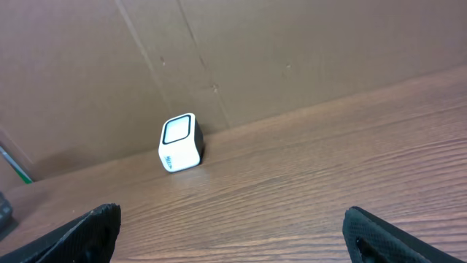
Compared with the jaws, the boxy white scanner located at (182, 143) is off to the left.
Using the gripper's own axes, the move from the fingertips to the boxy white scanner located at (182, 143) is 110 mm left, 172 mm down and 391 mm forward.
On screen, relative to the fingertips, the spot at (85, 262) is lower.
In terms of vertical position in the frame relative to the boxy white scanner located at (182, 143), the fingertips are further down.
